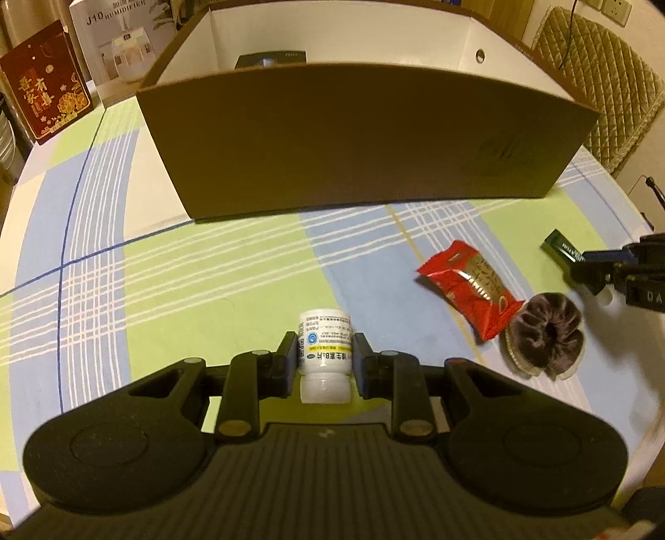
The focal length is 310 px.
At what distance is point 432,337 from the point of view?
188 millimetres

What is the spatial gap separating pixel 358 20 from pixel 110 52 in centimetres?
32.9

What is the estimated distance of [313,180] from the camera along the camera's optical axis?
0.21 m

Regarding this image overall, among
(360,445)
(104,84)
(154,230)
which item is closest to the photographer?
(360,445)

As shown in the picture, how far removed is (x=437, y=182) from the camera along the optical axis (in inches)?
9.00

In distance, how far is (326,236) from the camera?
8.95 inches

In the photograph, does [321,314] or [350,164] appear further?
[350,164]

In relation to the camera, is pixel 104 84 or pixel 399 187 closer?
pixel 399 187

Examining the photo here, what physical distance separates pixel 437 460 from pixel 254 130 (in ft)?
0.58

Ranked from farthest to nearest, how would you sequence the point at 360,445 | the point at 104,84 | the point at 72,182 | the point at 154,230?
1. the point at 104,84
2. the point at 72,182
3. the point at 154,230
4. the point at 360,445

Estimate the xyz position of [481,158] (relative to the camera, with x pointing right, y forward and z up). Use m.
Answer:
(0.119, 0.205, 0.082)

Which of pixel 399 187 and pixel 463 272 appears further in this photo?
pixel 399 187

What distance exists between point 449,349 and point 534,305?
65mm

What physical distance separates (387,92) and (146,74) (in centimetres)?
14.3

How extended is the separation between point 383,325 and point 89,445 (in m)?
0.17

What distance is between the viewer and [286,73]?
136 millimetres

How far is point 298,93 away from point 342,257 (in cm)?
11.5

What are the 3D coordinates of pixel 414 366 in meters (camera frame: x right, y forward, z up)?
(0.027, 0.090, -0.032)

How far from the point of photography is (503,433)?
0.05 metres

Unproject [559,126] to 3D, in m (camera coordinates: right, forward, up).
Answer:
(0.183, 0.174, 0.109)

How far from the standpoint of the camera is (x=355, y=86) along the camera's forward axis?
147mm

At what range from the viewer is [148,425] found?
5.4 cm

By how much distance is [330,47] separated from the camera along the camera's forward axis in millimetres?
325
